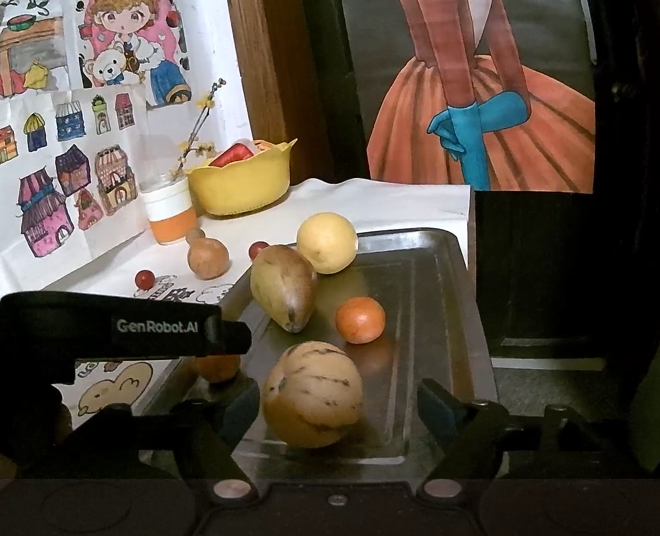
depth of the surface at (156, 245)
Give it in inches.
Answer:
about 21.5 inches
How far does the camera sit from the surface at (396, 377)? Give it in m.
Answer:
about 0.193 metres
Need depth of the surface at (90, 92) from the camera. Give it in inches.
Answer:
about 16.2 inches
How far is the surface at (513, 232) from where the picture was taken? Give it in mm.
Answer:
about 852 millimetres
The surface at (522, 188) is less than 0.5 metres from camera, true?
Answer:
no
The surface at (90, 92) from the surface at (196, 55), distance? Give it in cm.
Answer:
about 28.4 centimetres
